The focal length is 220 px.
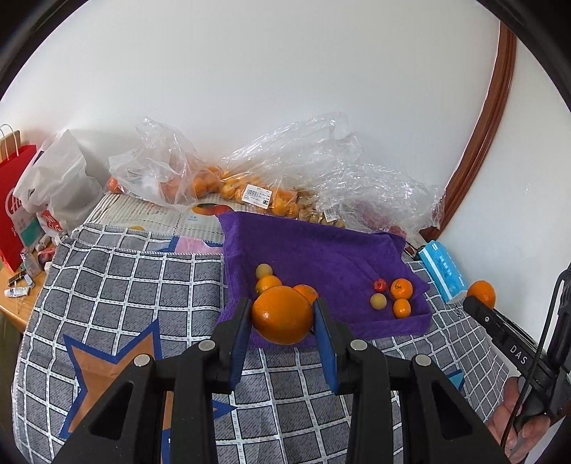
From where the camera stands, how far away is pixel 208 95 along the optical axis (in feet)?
1.165

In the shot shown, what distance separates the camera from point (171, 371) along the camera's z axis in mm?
64

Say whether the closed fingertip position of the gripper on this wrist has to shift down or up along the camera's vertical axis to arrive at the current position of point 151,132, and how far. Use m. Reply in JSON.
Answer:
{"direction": "up", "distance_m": 0.196}

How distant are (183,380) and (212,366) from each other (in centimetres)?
1.4

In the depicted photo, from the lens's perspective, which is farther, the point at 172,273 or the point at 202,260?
the point at 202,260

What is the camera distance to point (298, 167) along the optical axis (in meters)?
0.431

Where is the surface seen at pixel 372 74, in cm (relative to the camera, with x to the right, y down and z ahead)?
(20.8, -39.5, 35.2)

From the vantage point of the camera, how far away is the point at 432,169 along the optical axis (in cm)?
53.9

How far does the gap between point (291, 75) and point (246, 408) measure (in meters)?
0.547

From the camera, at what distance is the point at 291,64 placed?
1.093ft

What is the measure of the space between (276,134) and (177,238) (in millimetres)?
261

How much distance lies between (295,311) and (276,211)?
0.339 metres

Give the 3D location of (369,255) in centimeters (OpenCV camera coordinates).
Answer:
(18.1, 1.5, 42.4)

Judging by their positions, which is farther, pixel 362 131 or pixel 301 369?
pixel 362 131

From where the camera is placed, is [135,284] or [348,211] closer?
[135,284]

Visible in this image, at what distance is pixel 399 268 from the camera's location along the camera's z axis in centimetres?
39.2

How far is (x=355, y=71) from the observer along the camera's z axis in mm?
348

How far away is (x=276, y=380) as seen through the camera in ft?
0.669

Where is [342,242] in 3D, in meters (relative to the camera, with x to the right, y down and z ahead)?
(0.118, -0.009, 0.417)

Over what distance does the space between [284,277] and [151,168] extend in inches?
9.94

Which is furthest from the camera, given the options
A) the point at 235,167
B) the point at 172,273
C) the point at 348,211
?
the point at 348,211

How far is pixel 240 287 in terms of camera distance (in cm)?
24.3

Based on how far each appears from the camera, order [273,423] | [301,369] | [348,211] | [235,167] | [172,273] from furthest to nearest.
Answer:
[348,211], [235,167], [172,273], [301,369], [273,423]

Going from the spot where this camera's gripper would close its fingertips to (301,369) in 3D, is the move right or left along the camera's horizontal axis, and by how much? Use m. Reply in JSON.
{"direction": "right", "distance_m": 0.023}

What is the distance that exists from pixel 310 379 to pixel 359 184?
1.207 feet

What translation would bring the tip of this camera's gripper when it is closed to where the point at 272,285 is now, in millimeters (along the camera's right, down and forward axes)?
(-10, 11, 135)

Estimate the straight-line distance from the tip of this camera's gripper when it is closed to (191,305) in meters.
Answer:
0.156
